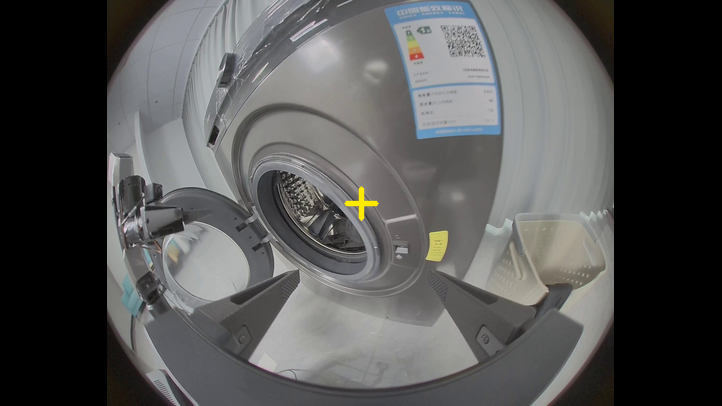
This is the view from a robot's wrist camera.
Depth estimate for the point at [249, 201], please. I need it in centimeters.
It's about 32.0 centimeters away.
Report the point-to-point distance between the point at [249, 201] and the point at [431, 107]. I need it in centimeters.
They're about 44.0 centimeters apart.
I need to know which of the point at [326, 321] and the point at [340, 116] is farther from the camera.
The point at [326, 321], by depth.
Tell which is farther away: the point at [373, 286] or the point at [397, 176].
I think the point at [373, 286].
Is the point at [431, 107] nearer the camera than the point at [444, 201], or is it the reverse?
It's the point at [431, 107].
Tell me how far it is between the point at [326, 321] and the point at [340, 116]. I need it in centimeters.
~70.8 centimeters
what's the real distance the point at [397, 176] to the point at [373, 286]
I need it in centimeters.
Just about 27.1 centimeters.
